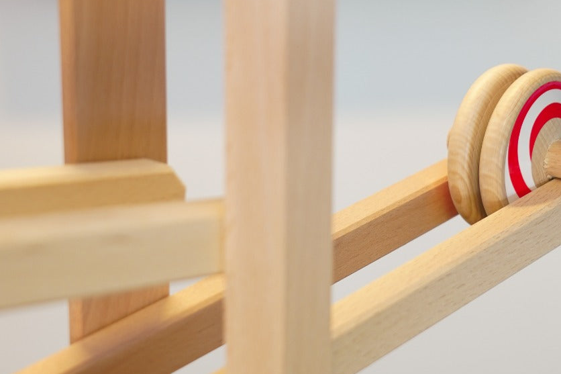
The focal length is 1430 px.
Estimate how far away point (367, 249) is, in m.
0.56
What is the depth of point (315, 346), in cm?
44.5
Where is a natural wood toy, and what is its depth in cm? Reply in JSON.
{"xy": [522, 137], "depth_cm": 56.7}
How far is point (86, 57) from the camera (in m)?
0.50
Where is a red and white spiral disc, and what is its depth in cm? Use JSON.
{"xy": [525, 131], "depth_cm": 56.7}
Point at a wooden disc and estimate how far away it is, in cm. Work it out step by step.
Pixel: (474, 138)
Edges: (458, 212), (492, 67)
Span in pixels = sqrt((492 - 458)^2 + (212 - 67)^2) = 149 px
Real span: about 5.9 cm
Depth = focal length * real span / span in pixels = 1430 * 5.9 / 149 = 56.6 cm
